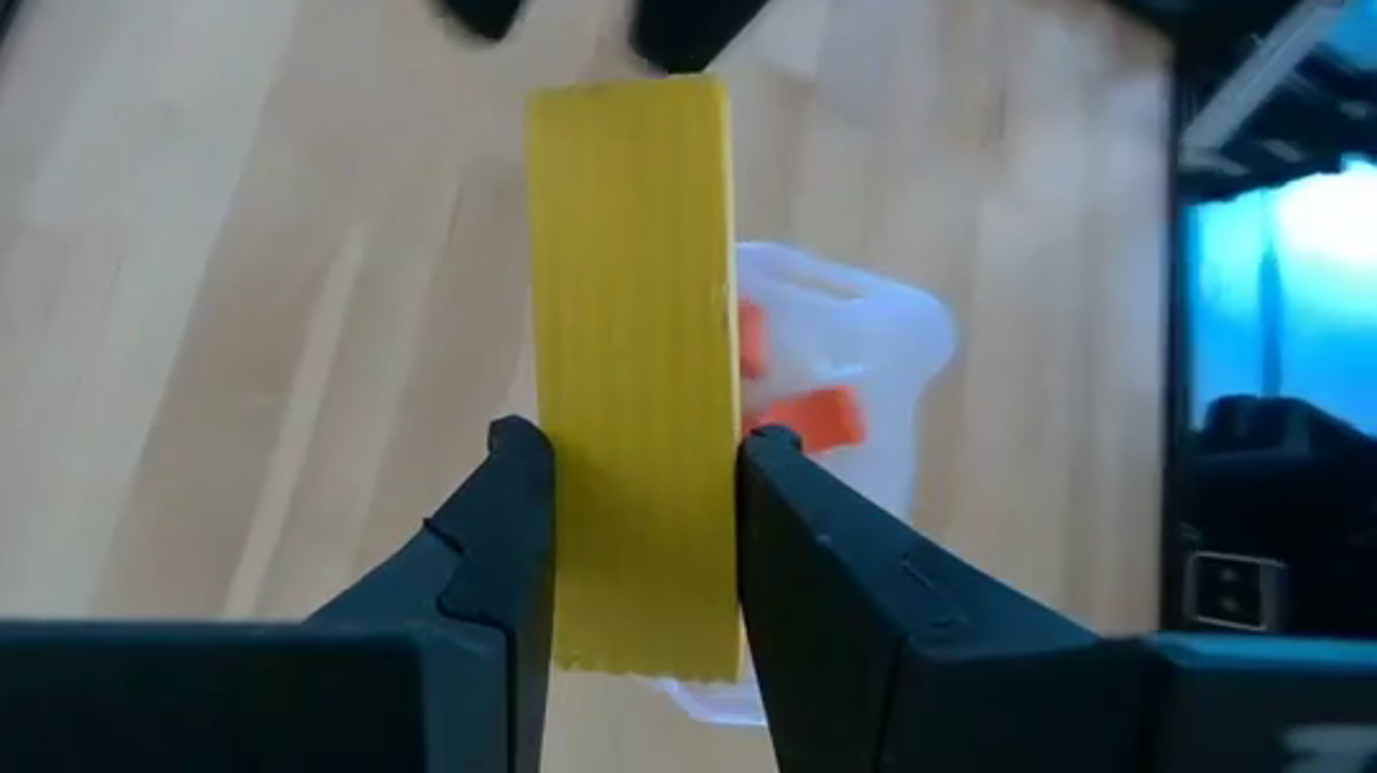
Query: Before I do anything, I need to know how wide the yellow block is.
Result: 25 mm.
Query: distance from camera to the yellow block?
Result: 105 mm.
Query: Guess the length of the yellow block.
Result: 75 mm.
